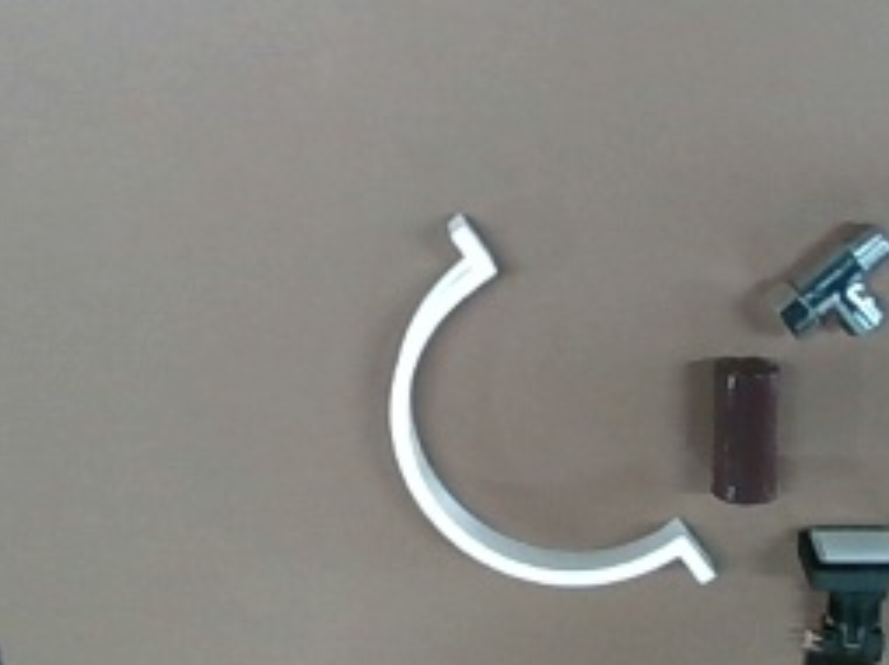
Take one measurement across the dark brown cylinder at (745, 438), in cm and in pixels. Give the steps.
Real span: about 6.5 cm
Edges: (745, 358), (745, 502)
Span in the image = 502 - 358 = 144 px
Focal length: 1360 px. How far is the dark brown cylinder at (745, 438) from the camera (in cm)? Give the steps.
Depth = focal length * real span / span in the image = 1360 * 6.5 / 144 = 61.4 cm
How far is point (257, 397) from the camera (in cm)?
62.6
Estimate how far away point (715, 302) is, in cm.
61.5
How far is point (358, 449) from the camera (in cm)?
62.9
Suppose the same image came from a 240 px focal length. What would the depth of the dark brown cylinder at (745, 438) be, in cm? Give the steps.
Depth = focal length * real span / span in the image = 240 * 6.5 / 144 = 10.8 cm
